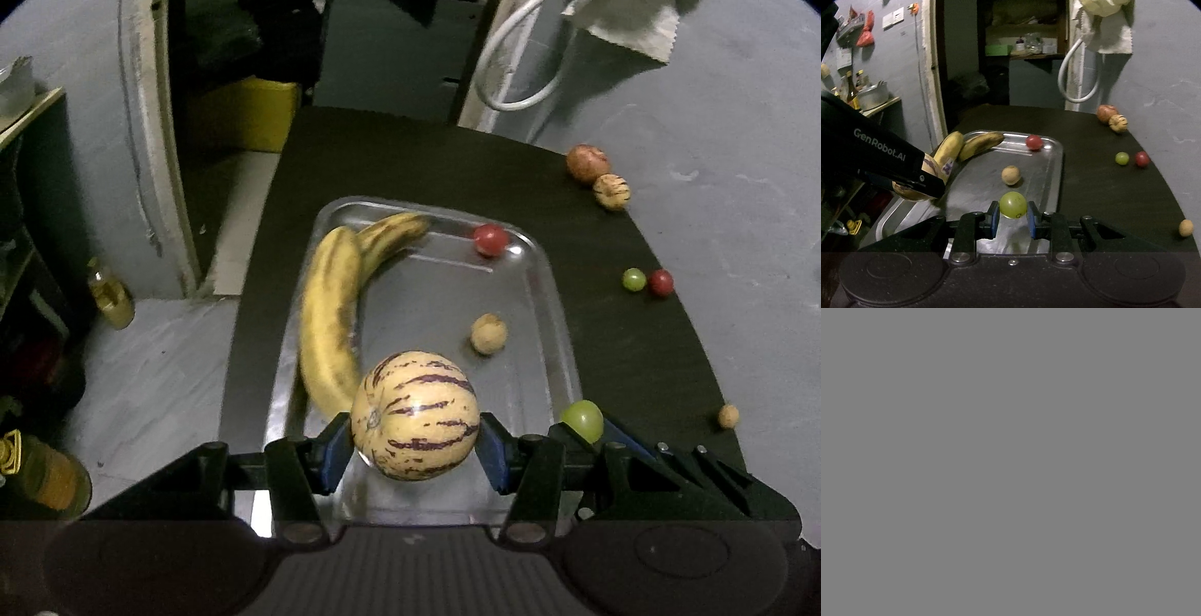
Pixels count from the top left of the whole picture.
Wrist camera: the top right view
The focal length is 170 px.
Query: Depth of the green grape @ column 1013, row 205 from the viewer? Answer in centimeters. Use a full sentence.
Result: Looking through the camera, the green grape @ column 1013, row 205 is about 14.4 cm away.
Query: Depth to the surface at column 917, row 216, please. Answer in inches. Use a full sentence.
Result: The distance between the lens and the surface at column 917, row 216 is 8.2 in.
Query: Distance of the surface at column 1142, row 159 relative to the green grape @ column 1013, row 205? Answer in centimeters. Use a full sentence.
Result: In the real scene, the green grape @ column 1013, row 205 and the surface at column 1142, row 159 are separated by 29.0 cm, point to point.
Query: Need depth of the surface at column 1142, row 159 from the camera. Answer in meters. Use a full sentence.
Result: The z-distance from the camera to the surface at column 1142, row 159 is 0.281 m.
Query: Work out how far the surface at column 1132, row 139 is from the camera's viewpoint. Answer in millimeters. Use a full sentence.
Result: The distance from the camera to the surface at column 1132, row 139 is 393 mm.
